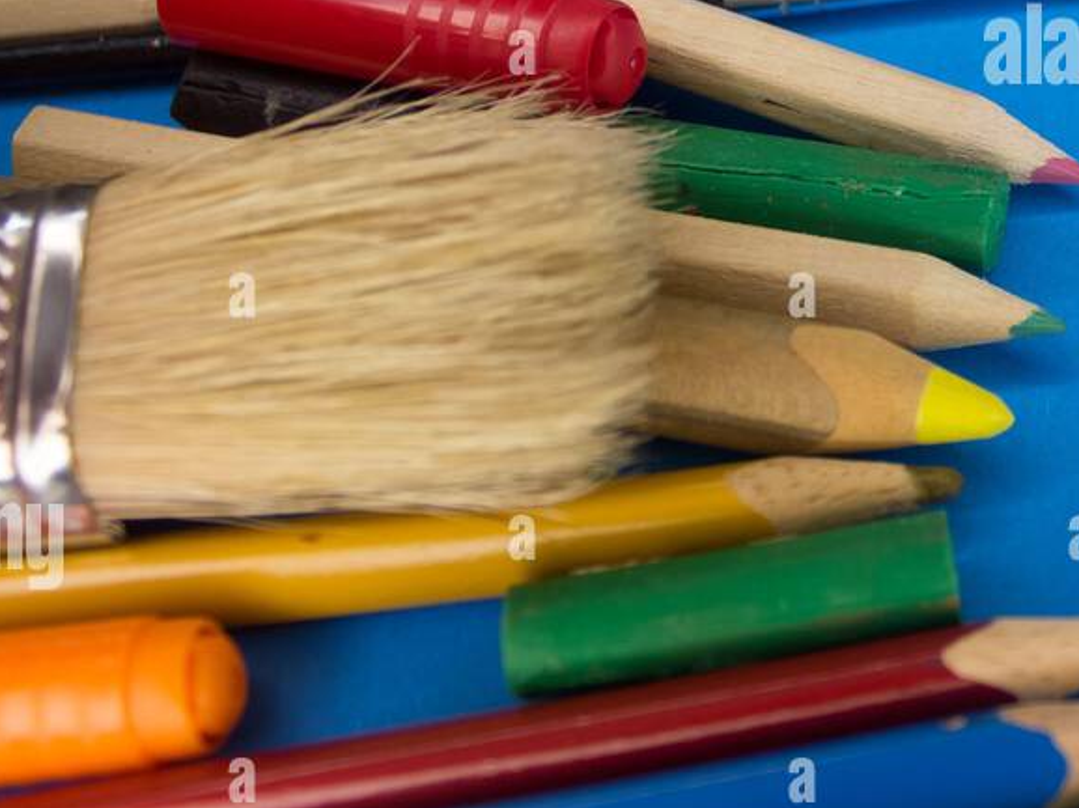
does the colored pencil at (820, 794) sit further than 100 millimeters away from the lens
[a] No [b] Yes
b
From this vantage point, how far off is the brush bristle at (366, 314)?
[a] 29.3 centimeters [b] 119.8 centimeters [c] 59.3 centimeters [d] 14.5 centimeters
a
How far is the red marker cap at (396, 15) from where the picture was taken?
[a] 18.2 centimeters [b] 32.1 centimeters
b
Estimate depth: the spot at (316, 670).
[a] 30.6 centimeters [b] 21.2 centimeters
a
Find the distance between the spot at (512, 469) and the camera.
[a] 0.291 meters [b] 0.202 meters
a
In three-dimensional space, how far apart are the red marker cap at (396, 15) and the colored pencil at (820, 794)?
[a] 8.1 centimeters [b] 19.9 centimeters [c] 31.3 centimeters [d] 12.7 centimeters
a
